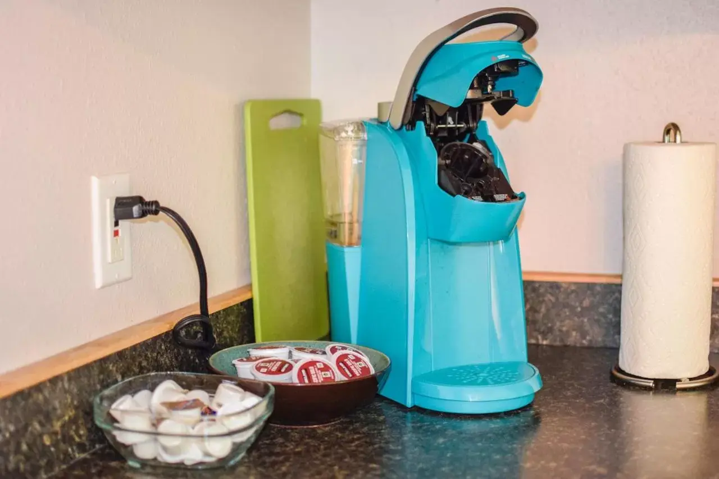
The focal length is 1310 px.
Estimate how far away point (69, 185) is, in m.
1.236
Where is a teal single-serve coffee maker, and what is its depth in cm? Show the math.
Pixel: (435, 223)
Edge pixels: (429, 407), (441, 28)
Apparent size = √((441 - 429)² + (407 - 28)²) = 379 px
Physical size ≈ 40.8 cm
Distance from the camera = focal length × physical size / apparent size = 1310 × 40.8 / 379 = 141.0 cm
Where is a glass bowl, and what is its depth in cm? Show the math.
Pixel: (182, 438)
Edge pixels: (95, 423), (265, 422)
Apparent size = √((265 - 95)² + (423 - 422)²) = 170 px
Physical size ≈ 15.6 cm
Distance from the camera = focal length × physical size / apparent size = 1310 × 15.6 / 170 = 120.2 cm
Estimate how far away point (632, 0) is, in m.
1.567
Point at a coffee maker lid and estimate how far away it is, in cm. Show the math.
Pixel: (446, 36)
Edge pixels: (380, 118), (516, 8)
Apparent size = √((516 - 380)² + (118 - 8)²) = 175 px
Physical size ≈ 18.3 cm
Distance from the camera = focal length × physical size / apparent size = 1310 × 18.3 / 175 = 137.0 cm
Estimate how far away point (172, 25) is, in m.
1.372
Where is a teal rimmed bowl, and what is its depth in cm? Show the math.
Pixel: (311, 394)
Edge pixels: (210, 368), (374, 394)
Apparent size = √((374 - 210)² + (394 - 368)²) = 166 px
Physical size ≈ 16.5 cm
Distance from the camera = focal length × physical size / apparent size = 1310 × 16.5 / 166 = 130.2 cm
